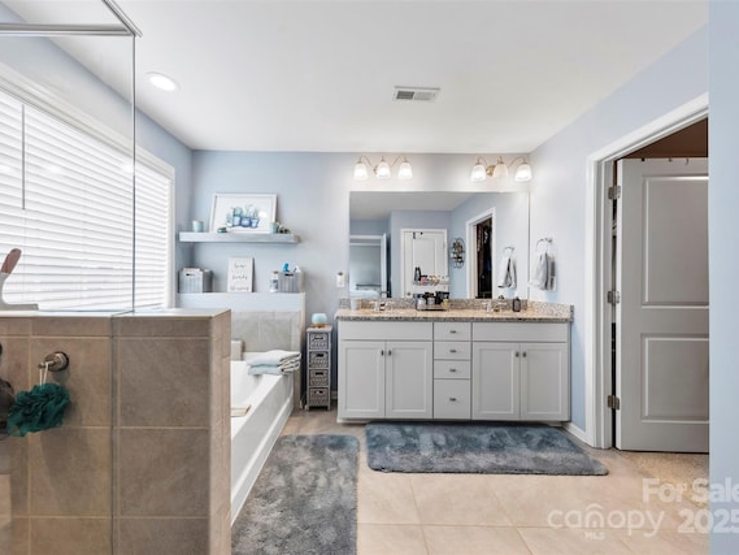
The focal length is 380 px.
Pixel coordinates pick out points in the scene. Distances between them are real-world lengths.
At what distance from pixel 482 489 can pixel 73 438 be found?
188 cm

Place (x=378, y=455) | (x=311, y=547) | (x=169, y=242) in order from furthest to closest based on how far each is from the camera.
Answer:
(x=169, y=242) > (x=378, y=455) > (x=311, y=547)

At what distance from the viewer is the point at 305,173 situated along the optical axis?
346cm

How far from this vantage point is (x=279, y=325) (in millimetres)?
3234

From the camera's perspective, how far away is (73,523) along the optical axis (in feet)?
3.13

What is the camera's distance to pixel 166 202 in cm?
307

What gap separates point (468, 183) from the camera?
3511 millimetres

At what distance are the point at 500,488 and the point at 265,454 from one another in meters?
1.36

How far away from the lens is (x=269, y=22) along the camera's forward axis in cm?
173

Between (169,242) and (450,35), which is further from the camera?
(169,242)

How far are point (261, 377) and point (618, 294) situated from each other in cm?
255

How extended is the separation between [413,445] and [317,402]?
974 millimetres

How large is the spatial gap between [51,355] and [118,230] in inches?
18.4

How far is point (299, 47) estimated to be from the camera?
1.91 m

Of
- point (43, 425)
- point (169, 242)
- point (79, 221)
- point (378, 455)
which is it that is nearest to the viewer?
point (43, 425)

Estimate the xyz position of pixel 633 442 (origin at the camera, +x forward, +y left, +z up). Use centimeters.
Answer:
(254, -174, -109)

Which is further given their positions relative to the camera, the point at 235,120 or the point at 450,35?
the point at 235,120

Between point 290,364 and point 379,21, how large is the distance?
229 cm

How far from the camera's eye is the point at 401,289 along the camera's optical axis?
3438mm

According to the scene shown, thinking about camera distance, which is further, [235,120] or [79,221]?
[235,120]

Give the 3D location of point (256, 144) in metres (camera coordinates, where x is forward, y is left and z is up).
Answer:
(3.27, 0.99, 1.15)

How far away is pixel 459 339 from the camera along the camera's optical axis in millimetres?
2910

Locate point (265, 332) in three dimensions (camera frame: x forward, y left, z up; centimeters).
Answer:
(323, 90, -47)
